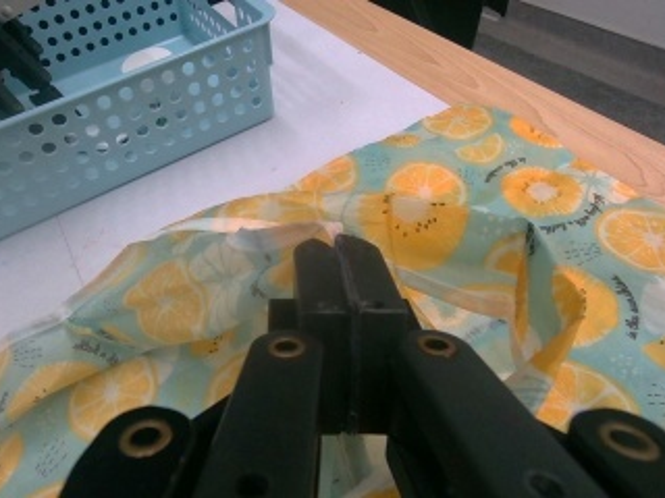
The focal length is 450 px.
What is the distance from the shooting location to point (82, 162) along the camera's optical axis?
295 millimetres

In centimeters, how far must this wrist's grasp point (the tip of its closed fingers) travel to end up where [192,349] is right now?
15.7

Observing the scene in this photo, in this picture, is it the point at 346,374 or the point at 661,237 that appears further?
the point at 661,237

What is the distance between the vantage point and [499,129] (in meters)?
0.328

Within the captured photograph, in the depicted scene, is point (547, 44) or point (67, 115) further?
point (547, 44)

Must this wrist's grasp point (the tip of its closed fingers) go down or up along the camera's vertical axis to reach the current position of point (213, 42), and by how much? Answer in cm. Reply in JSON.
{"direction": "up", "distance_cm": 14.2}

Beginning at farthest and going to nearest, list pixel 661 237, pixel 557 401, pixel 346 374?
pixel 661 237, pixel 557 401, pixel 346 374

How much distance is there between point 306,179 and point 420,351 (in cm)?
25.1

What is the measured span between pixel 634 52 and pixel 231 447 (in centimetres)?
176.7

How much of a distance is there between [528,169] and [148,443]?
0.991 ft

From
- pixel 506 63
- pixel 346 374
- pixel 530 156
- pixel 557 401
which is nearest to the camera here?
pixel 346 374

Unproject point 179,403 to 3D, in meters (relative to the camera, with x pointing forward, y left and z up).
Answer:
(0.223, 0.078, -0.079)

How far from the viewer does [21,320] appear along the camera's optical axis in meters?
0.260

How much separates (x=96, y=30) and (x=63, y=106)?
0.212 metres

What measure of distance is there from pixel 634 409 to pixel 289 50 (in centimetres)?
38.5

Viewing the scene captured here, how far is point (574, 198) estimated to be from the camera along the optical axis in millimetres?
285

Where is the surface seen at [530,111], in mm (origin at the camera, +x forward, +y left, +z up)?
(384, -161, 113)

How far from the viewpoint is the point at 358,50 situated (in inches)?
16.77

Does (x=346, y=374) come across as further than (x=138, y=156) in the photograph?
No

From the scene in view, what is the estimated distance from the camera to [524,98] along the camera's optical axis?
39.5cm

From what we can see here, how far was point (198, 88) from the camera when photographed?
30.8 cm

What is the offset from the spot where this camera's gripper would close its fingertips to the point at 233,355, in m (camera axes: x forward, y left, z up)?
(0.125, 0.052, -0.051)

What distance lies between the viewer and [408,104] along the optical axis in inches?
14.65

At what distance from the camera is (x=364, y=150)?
1.070 ft

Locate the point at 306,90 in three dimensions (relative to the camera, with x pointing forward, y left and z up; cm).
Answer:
(39.2, 2.3, 13.8)

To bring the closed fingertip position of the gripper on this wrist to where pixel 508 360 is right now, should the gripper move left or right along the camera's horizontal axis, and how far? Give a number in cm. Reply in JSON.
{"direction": "right", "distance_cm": 8.7}

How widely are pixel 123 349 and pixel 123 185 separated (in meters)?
0.149
